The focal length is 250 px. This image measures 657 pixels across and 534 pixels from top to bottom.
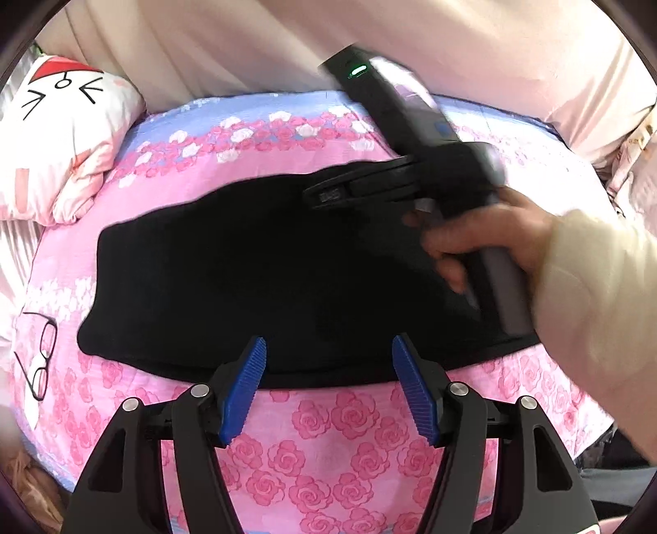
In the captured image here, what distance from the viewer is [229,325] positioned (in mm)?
201

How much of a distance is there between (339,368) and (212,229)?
17.8 cm

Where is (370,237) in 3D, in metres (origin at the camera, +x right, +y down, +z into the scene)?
(0.038, -0.037, 0.236)

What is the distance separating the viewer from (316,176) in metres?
0.262

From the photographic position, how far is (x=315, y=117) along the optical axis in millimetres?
360

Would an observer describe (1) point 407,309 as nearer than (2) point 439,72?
Yes

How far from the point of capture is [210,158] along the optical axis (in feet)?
1.023

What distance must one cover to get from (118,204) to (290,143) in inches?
11.14

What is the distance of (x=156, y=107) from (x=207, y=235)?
0.438 metres

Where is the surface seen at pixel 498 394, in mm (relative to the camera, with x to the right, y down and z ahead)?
(158, 111, 182)

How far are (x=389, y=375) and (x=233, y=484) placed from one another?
16.3 cm

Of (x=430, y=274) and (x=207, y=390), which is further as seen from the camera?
(x=430, y=274)

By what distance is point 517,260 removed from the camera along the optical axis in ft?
0.366

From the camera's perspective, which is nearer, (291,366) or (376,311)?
(291,366)

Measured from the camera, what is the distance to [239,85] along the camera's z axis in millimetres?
373

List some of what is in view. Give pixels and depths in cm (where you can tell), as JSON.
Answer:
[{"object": "pink rose-print bed cover", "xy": [337, 436], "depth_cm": 17.1}, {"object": "white cartoon-cat pillow", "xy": [62, 136]}]

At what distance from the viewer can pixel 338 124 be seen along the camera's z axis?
13.80 inches

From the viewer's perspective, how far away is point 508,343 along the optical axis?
0.655ft
